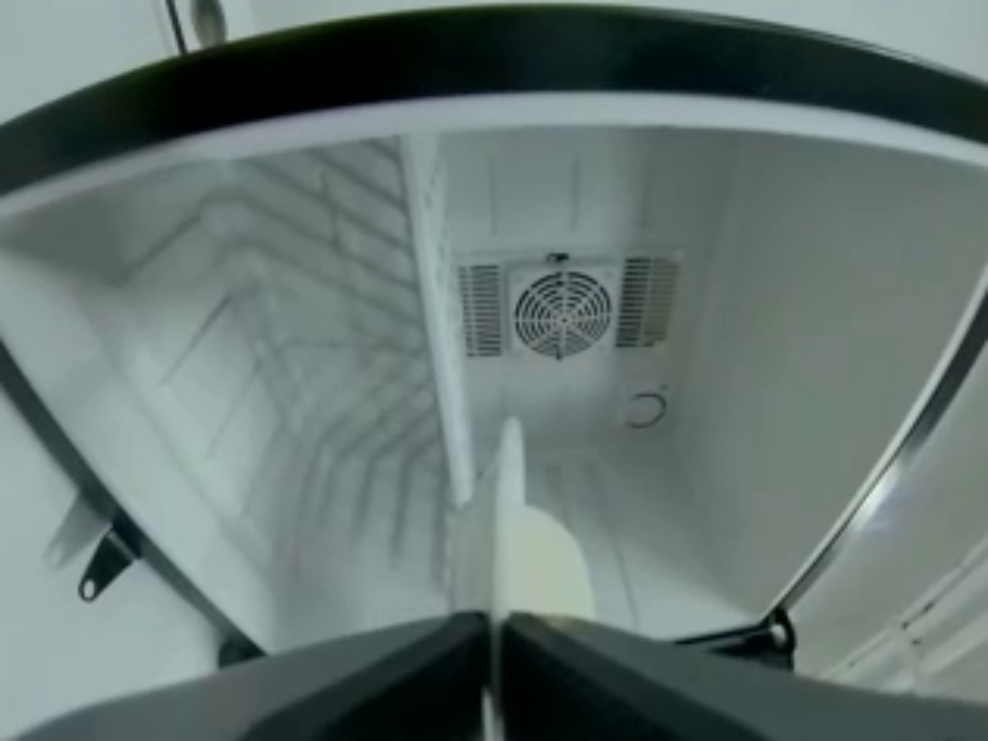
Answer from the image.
1. Check whether the fan grille located at column 567, row 311 measures more than 3 centimetres from side to side.
A. Yes
B. No
A. Yes
2. Find the depth of the fan grille located at column 567, row 311.
A. 55 centimetres
B. 115 centimetres
C. 38 centimetres
D. 79 centimetres
C. 38 centimetres
